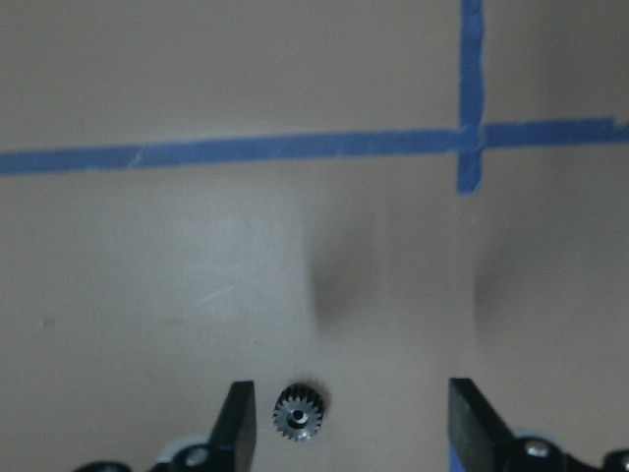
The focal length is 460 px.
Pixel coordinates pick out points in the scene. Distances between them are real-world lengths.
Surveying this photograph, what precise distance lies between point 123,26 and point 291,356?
159 mm

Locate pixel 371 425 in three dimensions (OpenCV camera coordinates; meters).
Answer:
(0.025, 0.086, 0.208)

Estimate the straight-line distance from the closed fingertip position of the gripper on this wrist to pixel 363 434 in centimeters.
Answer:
5.9

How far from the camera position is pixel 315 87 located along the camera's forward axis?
187 mm

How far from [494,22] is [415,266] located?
0.333 ft

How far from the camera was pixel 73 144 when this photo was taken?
0.656 ft

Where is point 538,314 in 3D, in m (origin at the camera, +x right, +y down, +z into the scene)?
(0.094, 0.033, 0.193)

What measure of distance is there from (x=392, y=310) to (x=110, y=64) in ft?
0.524

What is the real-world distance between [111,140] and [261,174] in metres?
0.068

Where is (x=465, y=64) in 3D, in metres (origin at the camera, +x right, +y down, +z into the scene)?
(0.059, -0.068, 0.181)

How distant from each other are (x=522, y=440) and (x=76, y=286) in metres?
0.191

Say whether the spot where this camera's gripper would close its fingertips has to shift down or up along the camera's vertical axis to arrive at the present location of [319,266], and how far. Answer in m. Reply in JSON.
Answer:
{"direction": "up", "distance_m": 0.044}

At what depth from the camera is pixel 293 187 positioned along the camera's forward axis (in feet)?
0.637

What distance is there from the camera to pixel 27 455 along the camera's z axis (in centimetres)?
22.7

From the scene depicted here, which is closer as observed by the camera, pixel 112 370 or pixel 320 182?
pixel 320 182

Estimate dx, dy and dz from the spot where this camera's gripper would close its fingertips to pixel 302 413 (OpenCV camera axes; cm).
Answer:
(-1.8, 2.2, 4.4)

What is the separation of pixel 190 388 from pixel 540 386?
0.157 metres

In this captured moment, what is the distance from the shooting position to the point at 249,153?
0.635 ft

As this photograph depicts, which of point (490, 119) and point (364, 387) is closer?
point (490, 119)

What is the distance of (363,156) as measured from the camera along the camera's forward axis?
0.190m

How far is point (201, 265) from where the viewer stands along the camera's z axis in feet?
0.667

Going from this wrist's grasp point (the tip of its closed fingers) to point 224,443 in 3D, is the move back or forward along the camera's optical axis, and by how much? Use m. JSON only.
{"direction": "back", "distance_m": 0.046}

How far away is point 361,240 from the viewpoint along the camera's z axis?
0.640 feet

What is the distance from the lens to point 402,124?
0.611 ft
